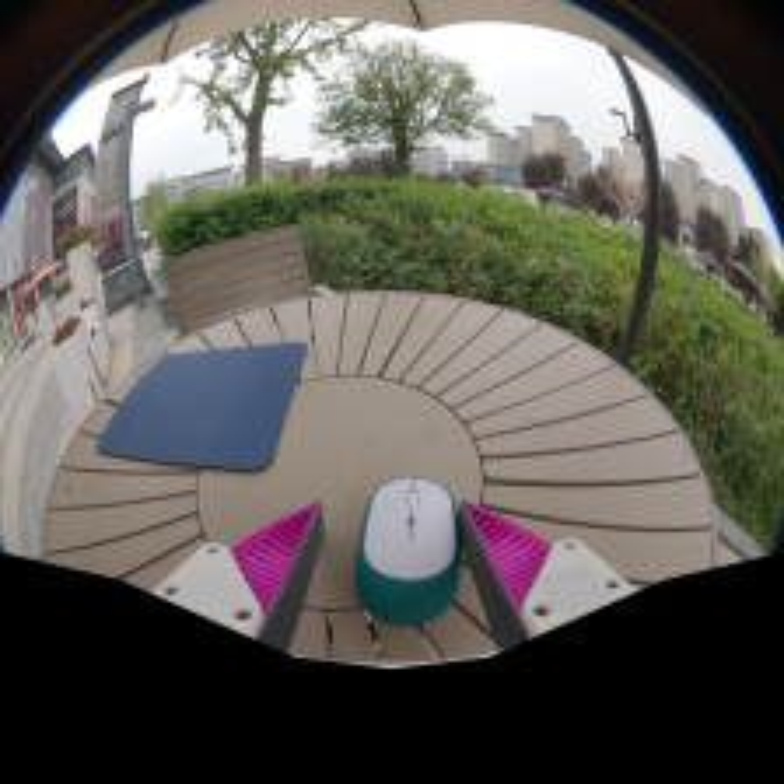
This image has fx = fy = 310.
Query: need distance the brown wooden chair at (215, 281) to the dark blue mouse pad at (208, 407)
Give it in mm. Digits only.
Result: 719
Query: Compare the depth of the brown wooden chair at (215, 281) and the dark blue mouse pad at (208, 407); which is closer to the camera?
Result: dark blue mouse pad
